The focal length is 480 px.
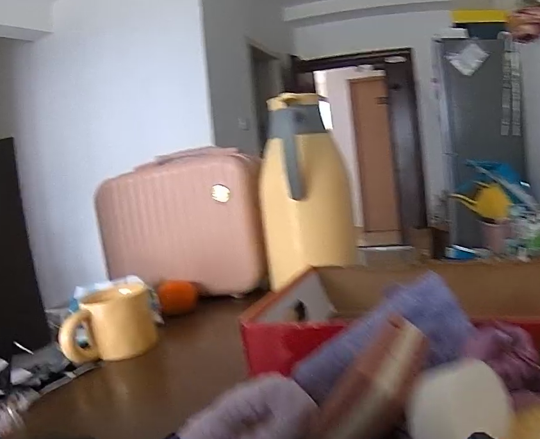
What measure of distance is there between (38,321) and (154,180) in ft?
0.969

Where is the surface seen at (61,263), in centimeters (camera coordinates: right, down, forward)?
(-169.1, 28.7, 360.9)

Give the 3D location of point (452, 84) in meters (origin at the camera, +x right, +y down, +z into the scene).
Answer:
(1.184, -0.955, 2.978)

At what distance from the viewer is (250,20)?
3.831 metres

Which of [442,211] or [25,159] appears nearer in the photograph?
[25,159]

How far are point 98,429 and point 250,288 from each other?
0.409 meters

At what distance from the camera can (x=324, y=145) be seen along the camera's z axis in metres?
0.688

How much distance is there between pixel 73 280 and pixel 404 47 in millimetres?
3797

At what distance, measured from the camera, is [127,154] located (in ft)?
10.703

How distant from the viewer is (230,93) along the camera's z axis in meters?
3.397

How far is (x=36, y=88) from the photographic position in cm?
348.3

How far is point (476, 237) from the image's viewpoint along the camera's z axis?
9.800 feet

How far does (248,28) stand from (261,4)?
1.673ft

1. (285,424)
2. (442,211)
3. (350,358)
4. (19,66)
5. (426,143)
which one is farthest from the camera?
(426,143)

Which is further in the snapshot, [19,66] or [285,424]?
[19,66]

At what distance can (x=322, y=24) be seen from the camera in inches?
188.12

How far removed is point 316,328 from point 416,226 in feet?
15.247

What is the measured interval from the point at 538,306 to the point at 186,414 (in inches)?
16.85

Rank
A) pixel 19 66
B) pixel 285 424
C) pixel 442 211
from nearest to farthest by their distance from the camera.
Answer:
pixel 285 424, pixel 19 66, pixel 442 211

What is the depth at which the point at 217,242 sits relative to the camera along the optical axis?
0.771 m

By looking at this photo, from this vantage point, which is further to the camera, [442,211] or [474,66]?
[442,211]

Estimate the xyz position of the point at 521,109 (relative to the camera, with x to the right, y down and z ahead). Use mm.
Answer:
(1622, -810, 2814)

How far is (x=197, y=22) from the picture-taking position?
9.807 ft
